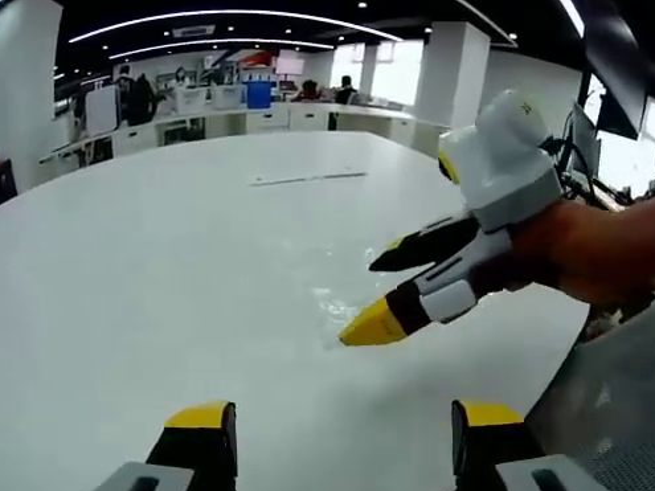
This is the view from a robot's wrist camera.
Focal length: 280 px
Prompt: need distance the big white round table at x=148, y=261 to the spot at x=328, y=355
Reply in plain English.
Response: The big white round table at x=148, y=261 and the spot at x=328, y=355 sit about 269 mm from each other.

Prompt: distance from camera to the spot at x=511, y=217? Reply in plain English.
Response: Measured from the camera, the spot at x=511, y=217 is 142 mm away.

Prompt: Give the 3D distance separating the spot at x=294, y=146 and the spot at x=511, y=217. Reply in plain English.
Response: The spot at x=294, y=146 and the spot at x=511, y=217 are 854 mm apart.

